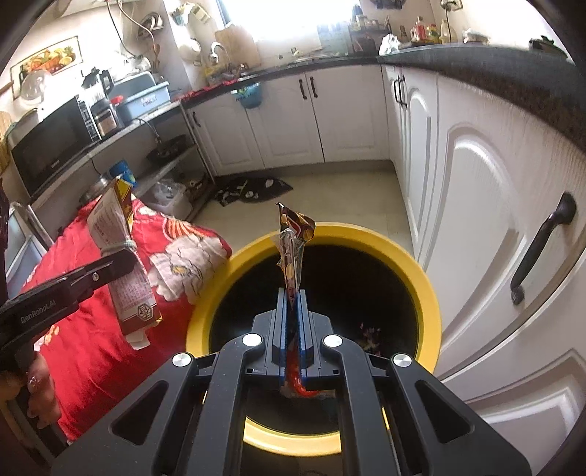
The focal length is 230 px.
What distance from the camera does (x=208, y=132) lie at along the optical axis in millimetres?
1346

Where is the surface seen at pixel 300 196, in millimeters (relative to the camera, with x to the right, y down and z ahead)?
(56, -261, 1311)

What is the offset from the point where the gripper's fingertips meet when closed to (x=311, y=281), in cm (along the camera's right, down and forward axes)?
(2.9, 2.5, 20.8)

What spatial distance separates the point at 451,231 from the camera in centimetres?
34.7

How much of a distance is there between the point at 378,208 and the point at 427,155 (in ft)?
1.975

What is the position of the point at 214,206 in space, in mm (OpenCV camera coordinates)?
(-530, -234, 1477)

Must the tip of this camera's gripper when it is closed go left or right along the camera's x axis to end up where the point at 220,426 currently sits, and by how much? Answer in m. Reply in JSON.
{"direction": "left", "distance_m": 0.019}

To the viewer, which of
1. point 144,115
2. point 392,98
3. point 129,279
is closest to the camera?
point 129,279

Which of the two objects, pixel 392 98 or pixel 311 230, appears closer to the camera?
pixel 311 230

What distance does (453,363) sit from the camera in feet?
0.843

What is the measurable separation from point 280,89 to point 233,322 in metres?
1.228

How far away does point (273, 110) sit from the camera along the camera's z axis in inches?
45.74

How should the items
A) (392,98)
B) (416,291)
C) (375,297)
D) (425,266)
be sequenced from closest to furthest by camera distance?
(416,291) < (375,297) < (425,266) < (392,98)

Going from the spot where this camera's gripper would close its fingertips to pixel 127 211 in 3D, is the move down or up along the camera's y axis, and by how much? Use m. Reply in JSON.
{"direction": "up", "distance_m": 0.061}

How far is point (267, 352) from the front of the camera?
0.075 m

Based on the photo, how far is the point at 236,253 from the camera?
295 millimetres

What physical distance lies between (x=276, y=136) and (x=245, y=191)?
43.0cm

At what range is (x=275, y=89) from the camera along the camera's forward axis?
1.057m

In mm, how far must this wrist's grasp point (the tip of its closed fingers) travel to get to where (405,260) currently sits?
159

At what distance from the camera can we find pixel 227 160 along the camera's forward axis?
1501 mm

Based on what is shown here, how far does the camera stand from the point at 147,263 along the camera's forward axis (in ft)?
0.820

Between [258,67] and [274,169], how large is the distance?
2.962 feet

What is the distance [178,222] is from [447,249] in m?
0.489

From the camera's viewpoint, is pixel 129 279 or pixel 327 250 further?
pixel 327 250

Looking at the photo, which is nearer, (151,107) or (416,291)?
(416,291)

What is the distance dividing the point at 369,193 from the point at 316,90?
64.5 cm

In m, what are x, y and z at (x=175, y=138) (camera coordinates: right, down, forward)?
(-0.826, -0.731, 1.338)
